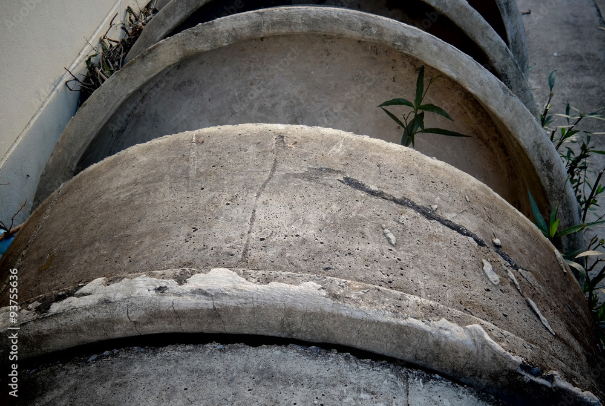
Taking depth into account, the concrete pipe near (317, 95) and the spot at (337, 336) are 2.1 feet apart.
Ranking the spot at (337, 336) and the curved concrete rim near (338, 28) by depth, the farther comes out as the curved concrete rim near (338, 28).
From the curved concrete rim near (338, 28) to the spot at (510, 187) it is 1.7 feet.
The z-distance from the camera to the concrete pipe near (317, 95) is 4.3 feet.
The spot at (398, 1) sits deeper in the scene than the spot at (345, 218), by 1.6 feet.
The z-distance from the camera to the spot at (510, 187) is 4.5 feet.
